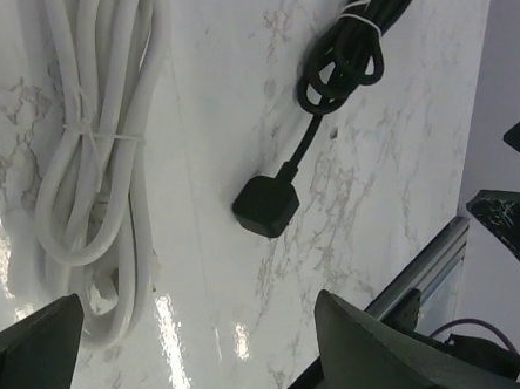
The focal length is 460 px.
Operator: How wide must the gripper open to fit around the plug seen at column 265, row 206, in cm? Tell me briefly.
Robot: I'd say 3.7 cm.
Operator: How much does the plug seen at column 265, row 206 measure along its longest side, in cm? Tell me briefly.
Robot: 5.3 cm, roughly.
